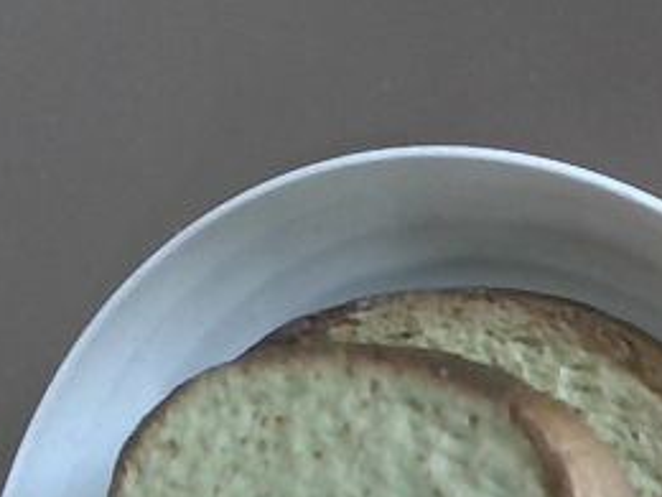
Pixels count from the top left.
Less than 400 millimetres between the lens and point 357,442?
Yes
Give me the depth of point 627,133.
211 millimetres
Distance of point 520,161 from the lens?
195 millimetres
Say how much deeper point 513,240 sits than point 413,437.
27 millimetres
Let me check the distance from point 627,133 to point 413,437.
72 millimetres
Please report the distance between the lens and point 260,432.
199 millimetres
